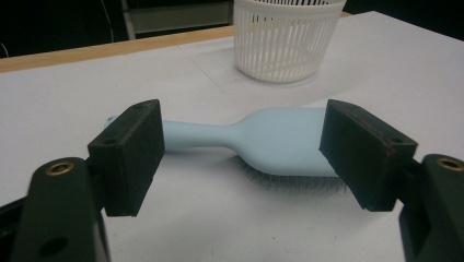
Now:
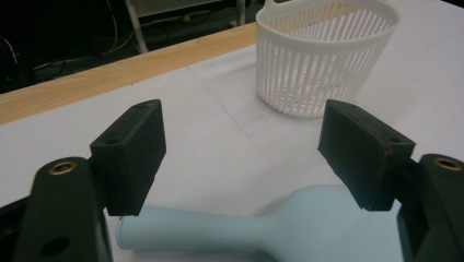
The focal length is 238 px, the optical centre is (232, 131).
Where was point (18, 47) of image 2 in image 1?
[13, 52]
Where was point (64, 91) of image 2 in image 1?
[63, 59]
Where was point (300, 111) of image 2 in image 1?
[269, 75]
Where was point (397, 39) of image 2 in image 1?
[358, 40]
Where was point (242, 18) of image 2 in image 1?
hidden
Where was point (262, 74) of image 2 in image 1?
[238, 44]
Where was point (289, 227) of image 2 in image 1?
[248, 129]
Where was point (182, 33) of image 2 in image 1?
hidden
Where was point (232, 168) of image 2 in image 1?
[208, 111]
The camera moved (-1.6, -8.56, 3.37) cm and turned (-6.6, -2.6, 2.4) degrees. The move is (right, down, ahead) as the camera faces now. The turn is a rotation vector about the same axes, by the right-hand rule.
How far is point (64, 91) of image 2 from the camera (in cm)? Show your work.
In image 1: (63, 59)
Lens distortion: small
With the camera's turn undone = (63, 59) rotated by (6.6, 2.6, -2.4) degrees = (69, 38)
Parallax in y = 38 - 91 = -53 px
Pixels from centre = 38 - 131 = -93 px
Depth = (focal length * move down - pixels from centre * move ahead) / parallax = (238 * (-8.56) - (-93) * 3.37) / (-53) = (-2037.28 - (-313.41)) / (-53) = -1723.87 / (-53) = 32.5 cm
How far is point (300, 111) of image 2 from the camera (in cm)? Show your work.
In image 1: (269, 75)
Lens distortion: small
With the camera's turn undone = (269, 75) rotated by (6.6, 2.6, -2.4) degrees = (279, 43)
Parallax in y = 43 - 111 = -68 px
Pixels from centre = 43 - 131 = -88 px
Depth = (focal length * move down - pixels from centre * move ahead) / parallax = (238 * (-8.56) - (-88) * 3.37) / (-68) = (-2037.28 - (-296.56)) / (-68) = -1740.72 / (-68) = 25.6 cm
